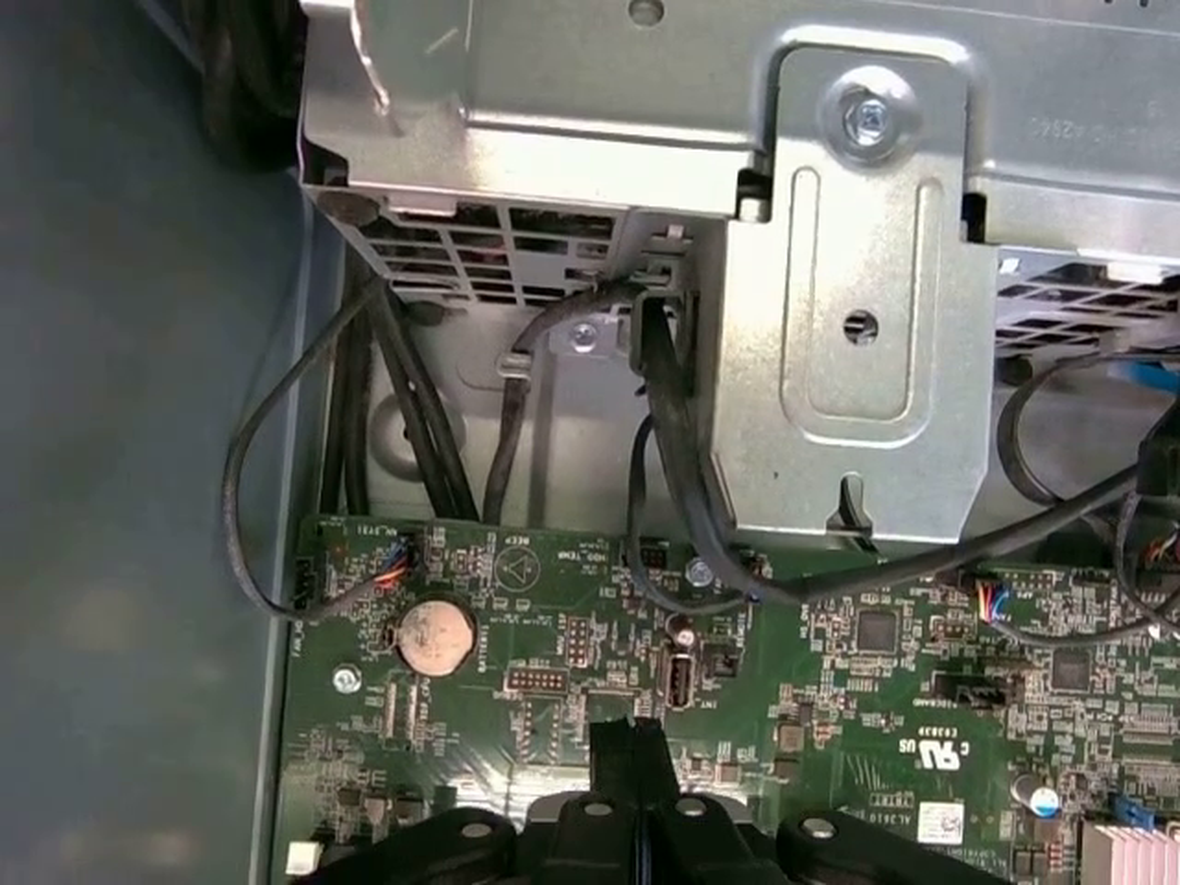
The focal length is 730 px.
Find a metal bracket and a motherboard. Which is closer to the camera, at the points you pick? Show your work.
Metal bracket: pixel (845, 367), depth ≈ 12.4 cm
Motherboard: pixel (456, 690), depth ≈ 20.0 cm
Compare the depths: 12.4 < 20.0
Answer: metal bracket
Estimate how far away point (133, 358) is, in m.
0.12
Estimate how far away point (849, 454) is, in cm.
12.3
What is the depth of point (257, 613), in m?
0.18
